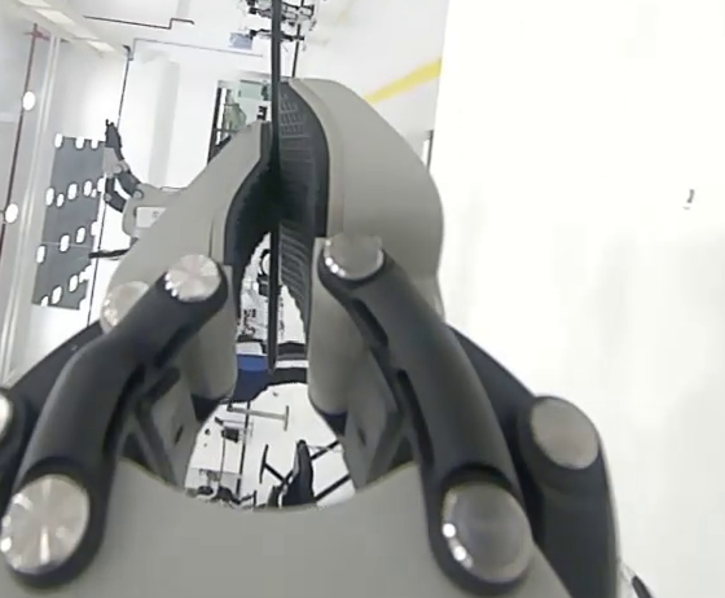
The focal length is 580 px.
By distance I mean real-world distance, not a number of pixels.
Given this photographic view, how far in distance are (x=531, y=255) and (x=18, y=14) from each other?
7.76 meters

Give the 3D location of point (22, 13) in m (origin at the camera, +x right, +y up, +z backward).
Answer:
(-4.230, 3.432, -5.985)

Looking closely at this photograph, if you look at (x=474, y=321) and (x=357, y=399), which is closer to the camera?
(x=357, y=399)

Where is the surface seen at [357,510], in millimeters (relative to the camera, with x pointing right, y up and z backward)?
(-1, -21, -72)

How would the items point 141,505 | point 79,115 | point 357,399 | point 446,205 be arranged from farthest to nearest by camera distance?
point 79,115 > point 446,205 > point 357,399 > point 141,505

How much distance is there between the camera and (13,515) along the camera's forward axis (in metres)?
0.06

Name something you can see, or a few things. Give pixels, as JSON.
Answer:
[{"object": "zip tie", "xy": [273, 22]}]

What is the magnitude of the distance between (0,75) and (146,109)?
185.2cm

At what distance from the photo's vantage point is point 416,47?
11.113 feet

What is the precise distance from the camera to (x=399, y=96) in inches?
145.77

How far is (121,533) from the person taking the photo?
0.219 feet

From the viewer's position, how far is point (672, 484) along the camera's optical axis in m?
0.38

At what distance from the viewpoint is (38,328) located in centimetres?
729.8

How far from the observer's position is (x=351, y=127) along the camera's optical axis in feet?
0.35

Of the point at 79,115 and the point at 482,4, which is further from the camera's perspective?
the point at 79,115

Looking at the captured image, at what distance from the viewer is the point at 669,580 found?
380 millimetres

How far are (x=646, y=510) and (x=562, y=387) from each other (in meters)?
0.10

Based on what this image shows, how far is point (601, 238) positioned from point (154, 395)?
39.6cm
